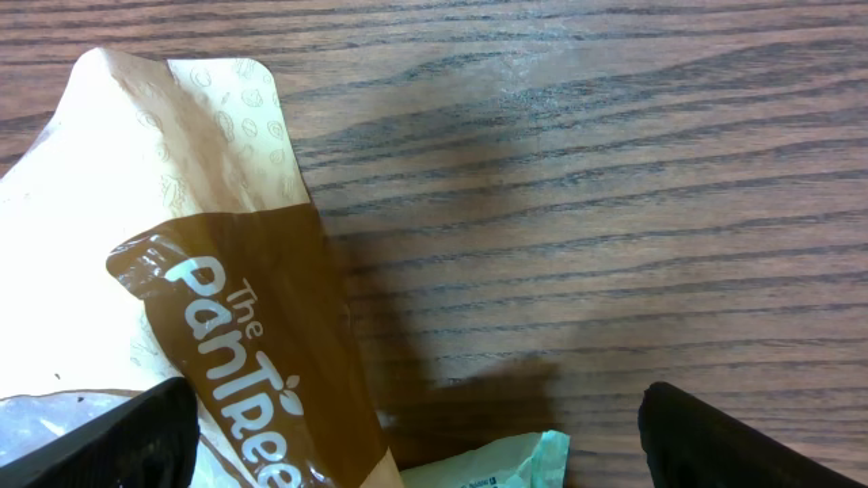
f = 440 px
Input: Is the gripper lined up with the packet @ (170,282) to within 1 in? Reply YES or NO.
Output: NO
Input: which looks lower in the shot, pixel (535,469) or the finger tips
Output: pixel (535,469)
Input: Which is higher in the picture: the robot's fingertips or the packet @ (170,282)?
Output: the packet @ (170,282)
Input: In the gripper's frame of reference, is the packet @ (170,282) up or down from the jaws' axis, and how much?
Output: up: 1.0 in
